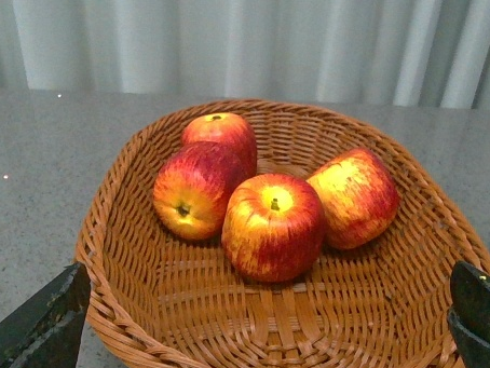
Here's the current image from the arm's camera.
the brown wicker basket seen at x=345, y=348 depth along approach from the gripper tips: 0.090 m
Image vertical correction to aim the jaws at the brown wicker basket: down
gap fingertips the side apple seen at x=196, y=180: 0.201 m
